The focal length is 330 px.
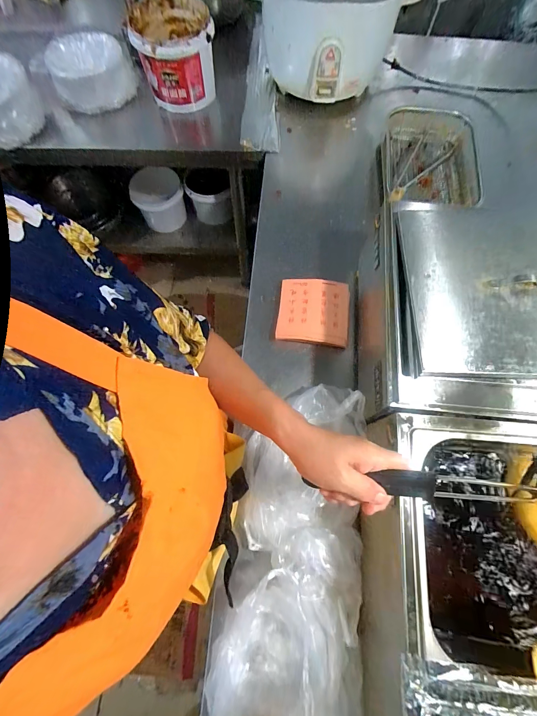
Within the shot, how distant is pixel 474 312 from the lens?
0.445 metres

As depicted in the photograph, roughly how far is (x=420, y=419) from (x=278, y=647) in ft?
1.331

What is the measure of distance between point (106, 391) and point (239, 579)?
468 mm

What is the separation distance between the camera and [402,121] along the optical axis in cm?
81.6

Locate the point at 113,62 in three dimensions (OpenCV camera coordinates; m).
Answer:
(-0.427, -0.816, 0.909)

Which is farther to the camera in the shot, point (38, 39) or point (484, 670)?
point (38, 39)

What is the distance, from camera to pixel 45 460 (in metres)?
0.192

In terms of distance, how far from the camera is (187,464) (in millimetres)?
305

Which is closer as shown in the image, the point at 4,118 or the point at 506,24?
the point at 4,118

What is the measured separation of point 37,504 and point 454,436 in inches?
17.36

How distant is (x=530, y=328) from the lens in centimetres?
42.9

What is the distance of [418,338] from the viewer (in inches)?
17.88

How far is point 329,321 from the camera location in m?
0.653

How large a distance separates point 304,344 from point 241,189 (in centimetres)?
66.9

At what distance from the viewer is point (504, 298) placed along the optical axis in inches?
17.73

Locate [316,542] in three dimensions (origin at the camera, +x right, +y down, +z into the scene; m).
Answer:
(0.073, 0.281, 0.502)

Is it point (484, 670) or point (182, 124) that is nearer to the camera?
point (484, 670)

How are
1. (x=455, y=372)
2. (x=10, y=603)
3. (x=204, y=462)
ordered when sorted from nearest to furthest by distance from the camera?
(x=10, y=603) < (x=204, y=462) < (x=455, y=372)

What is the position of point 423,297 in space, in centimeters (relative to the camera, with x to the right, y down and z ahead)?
(22.2, -8.6, 47.0)

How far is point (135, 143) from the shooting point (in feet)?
3.198

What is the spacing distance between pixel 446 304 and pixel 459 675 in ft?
1.387

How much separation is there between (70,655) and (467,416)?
46.6 centimetres

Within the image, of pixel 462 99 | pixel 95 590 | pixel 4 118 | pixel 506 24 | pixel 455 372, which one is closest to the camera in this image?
pixel 95 590
